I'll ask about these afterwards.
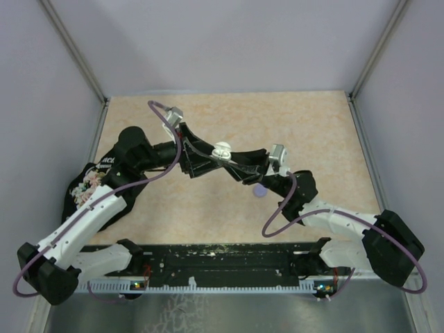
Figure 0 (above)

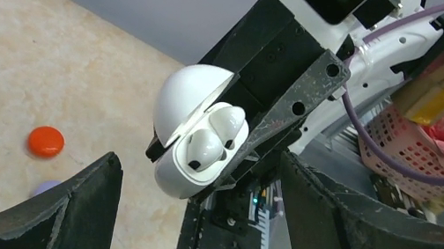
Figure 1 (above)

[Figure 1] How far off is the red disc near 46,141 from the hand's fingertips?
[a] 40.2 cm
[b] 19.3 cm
[a]
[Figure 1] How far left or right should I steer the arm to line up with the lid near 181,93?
0.7 cm to the left
